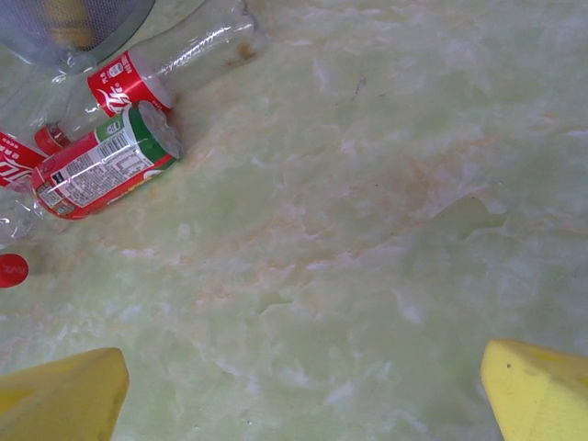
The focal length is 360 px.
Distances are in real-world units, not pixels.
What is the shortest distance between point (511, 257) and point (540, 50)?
16.6 cm

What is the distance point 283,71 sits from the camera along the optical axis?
339mm

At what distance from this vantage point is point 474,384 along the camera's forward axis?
218 millimetres

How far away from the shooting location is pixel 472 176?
0.844ft

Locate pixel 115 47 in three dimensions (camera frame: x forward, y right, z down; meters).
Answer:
(0.420, -0.215, -0.206)

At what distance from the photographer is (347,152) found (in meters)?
0.29

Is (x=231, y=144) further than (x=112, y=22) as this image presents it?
No

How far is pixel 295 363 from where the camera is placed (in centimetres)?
25.3

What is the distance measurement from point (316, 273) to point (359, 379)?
0.258 feet

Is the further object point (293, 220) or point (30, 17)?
point (30, 17)

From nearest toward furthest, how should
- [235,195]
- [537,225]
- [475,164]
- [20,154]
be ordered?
1. [537,225]
2. [475,164]
3. [235,195]
4. [20,154]

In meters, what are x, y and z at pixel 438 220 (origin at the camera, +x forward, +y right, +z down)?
(0.255, 0.101, -0.001)

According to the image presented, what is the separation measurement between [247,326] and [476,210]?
0.611 ft

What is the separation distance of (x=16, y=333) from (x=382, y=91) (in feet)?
1.32

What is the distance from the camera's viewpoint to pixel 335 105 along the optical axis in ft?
1.02

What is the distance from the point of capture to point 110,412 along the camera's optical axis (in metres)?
0.10

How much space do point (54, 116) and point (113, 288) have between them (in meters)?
0.18

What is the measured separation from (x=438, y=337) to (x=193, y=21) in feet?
1.07

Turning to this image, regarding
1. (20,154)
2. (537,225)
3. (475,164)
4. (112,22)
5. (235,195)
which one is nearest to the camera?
(537,225)

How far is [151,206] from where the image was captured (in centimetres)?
33.5

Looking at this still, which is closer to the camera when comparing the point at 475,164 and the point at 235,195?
the point at 475,164

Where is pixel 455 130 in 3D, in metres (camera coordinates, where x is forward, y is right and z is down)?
(0.272, 0.121, -0.070)

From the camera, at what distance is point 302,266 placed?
0.27 meters
